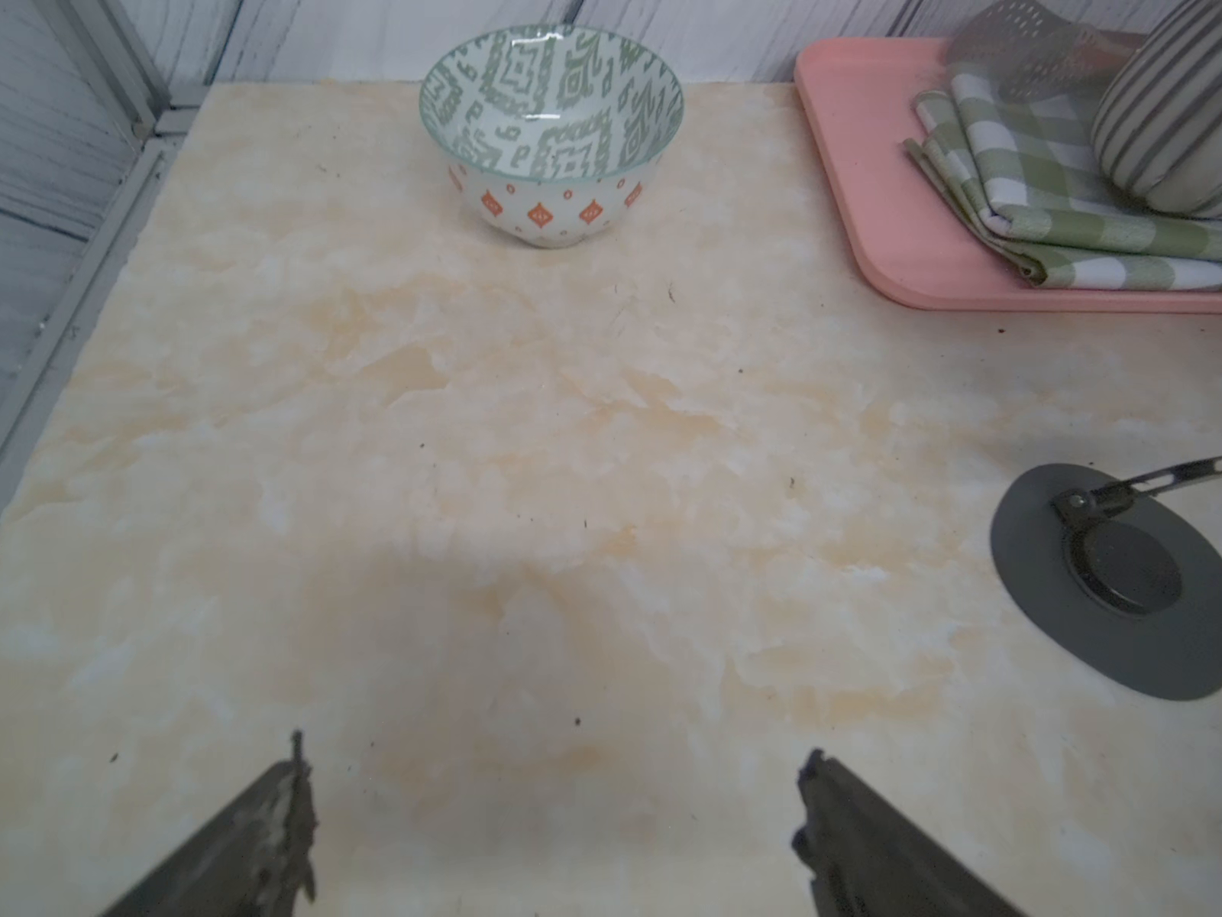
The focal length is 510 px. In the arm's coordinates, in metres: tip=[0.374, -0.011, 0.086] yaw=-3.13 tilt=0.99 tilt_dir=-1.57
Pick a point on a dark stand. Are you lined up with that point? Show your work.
Dark stand: pixel (1123, 580)
Going straight down, the gripper lands at: (537, 788)
Gap right in the image ≈ 0.221 m
Gap up in the image ≈ 0.062 m
Image right, in the arm's axes = (cos(yaw), sin(yaw)) = (cos(-3.13), sin(-3.13)) = (-1.000, -0.012)
Image up, in the arm's axes = (-sin(yaw), cos(yaw)) = (0.012, -1.000)
Move = gap right * image right + gap up * image up = 0.221 * (-1.000, -0.012) + 0.062 * (0.012, -1.000) = (-0.220, -0.065) m
New position = tip + move = (0.374, -0.011) + (-0.220, -0.065) = (0.154, -0.076) m
Distance to move = sqrt((-0.220)^2 + (-0.065)^2) = 0.229 m
Lined up (within 0.02 m)? 0.229 >= 0.02, so no
